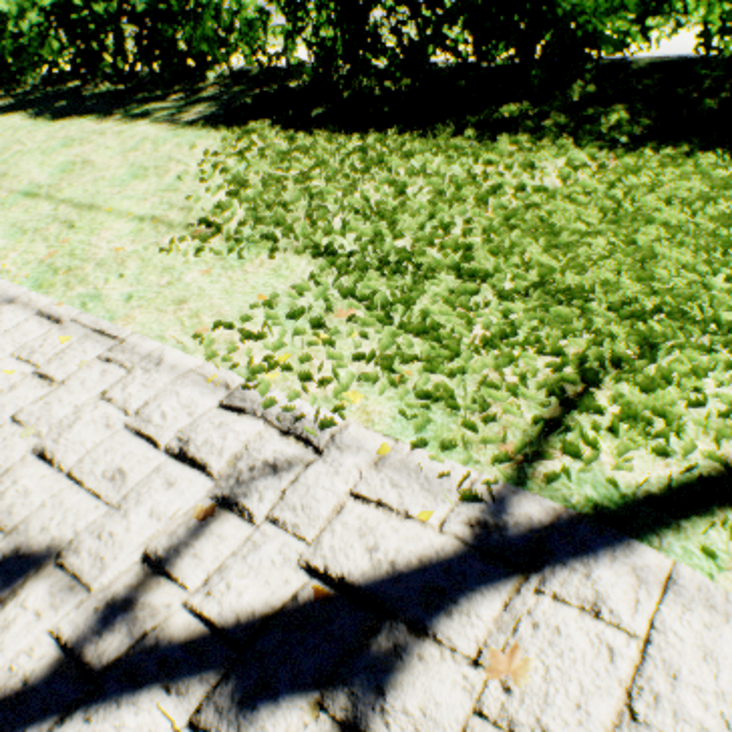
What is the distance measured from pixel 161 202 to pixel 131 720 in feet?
16.9

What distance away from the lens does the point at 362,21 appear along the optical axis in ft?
24.7

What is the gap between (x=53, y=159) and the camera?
8507 mm

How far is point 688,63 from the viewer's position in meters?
6.40

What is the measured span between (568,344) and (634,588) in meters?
1.44

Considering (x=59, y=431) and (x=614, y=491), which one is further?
(x=59, y=431)

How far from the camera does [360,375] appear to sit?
11.7ft

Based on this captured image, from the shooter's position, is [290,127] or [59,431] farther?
[290,127]

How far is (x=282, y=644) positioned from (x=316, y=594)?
223 millimetres

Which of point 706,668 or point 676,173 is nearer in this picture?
point 706,668

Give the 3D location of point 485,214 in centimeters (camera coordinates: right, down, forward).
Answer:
(91, -118, 487)

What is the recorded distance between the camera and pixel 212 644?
254cm

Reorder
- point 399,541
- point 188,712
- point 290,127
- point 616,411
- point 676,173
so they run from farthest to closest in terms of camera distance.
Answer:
point 290,127, point 676,173, point 616,411, point 399,541, point 188,712

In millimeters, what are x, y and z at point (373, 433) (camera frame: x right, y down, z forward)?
(31, 320, 3260)

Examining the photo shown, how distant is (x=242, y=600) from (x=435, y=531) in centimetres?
83

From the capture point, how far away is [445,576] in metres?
2.58

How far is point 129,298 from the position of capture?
489 centimetres

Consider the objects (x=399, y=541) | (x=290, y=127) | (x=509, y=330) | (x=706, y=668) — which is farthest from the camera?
(x=290, y=127)

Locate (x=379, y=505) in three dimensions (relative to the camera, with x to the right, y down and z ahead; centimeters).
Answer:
(5, 60, 291)

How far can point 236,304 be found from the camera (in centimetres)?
452

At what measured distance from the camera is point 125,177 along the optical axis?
7.27 meters

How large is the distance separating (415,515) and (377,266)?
211cm

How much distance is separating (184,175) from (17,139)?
4877 millimetres
